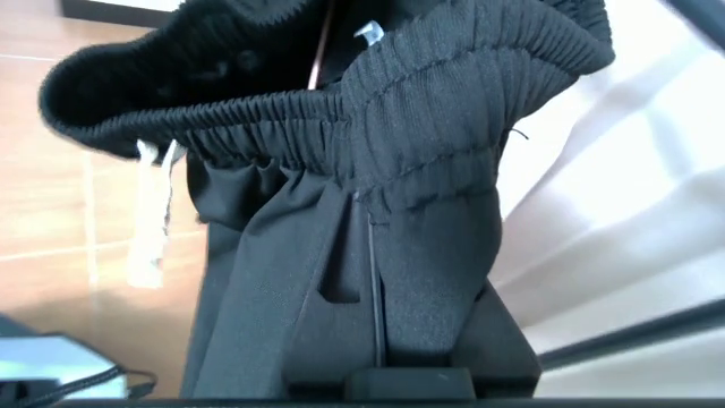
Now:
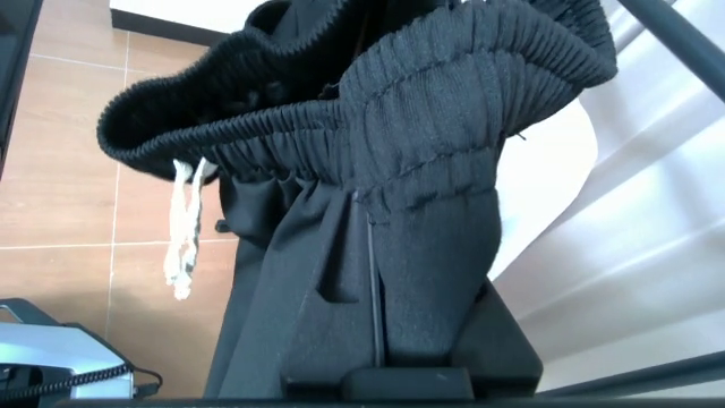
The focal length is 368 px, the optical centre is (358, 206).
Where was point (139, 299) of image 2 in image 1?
[125, 300]
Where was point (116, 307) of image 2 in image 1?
[102, 310]
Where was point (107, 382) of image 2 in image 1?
[97, 387]
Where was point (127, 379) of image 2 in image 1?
[119, 381]
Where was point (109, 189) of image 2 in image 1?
[78, 191]
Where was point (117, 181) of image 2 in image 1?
[88, 184]
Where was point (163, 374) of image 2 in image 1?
[158, 372]
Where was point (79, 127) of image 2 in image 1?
[38, 128]
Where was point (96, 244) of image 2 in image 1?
[73, 248]
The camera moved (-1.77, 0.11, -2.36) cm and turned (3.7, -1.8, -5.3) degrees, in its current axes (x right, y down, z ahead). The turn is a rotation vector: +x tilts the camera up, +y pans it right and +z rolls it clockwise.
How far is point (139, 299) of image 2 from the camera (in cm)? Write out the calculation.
In image 1: (125, 300)
Lens distortion: small
Corrected for the turn = (125, 300) rotated by (-3.7, 1.8, 5.3) degrees = (128, 302)
Shift in x = 128 - 139 = -11 px
Pixels from centre = 128 - 358 = -230 px
Depth = (focal length × move right - pixels from centre × move ahead) / shift = (368 × (-1.77) - (-230) × (-2.36)) / (-11) = (-651.36 - 542.8) / (-11) = -1194.16 / (-11) = 108.6 cm
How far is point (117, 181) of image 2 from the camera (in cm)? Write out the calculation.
In image 1: (88, 184)
Lens distortion: small
Corrected for the turn = (88, 184) rotated by (-3.7, 1.8, 5.3) degrees = (108, 184)
Shift in x = 108 - 117 = -9 px, too small to triangulate
Depth ≈ 125.8 cm
